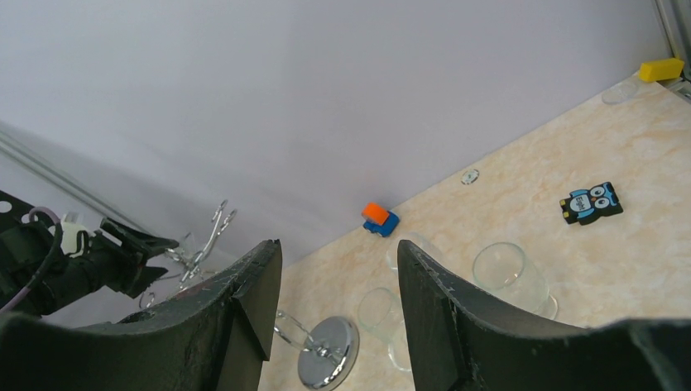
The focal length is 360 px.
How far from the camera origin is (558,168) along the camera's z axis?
61.0cm

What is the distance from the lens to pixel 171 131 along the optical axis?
81.1cm

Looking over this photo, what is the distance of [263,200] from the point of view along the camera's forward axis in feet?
2.999

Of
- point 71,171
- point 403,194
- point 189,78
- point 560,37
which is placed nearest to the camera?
point 560,37

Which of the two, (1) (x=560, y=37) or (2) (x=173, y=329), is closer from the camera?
(2) (x=173, y=329)

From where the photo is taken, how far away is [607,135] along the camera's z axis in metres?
0.584

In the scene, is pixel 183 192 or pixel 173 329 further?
pixel 183 192

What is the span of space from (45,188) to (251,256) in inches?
40.89

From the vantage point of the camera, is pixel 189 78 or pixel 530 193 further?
pixel 189 78

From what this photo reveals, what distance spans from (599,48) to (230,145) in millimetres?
744

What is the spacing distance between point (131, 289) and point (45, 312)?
4.88 inches

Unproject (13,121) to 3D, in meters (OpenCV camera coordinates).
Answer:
(-0.781, -0.175, 0.835)

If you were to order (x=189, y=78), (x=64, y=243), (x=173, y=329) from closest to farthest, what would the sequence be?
(x=173, y=329) → (x=64, y=243) → (x=189, y=78)

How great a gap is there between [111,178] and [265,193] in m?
0.409

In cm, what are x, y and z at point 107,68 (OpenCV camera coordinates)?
(-48.8, -26.2, 72.9)

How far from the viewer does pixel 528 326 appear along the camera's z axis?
6.5cm

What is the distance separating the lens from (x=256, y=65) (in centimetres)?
69.6

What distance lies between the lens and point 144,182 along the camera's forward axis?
3.005 ft

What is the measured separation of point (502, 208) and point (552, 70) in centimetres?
26.6

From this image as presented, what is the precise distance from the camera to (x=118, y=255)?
21.77 inches

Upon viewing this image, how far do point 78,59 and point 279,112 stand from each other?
1.379 ft

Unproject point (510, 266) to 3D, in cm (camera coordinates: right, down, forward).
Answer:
(19.9, 8.6, 43.0)

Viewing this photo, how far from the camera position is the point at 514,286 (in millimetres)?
401
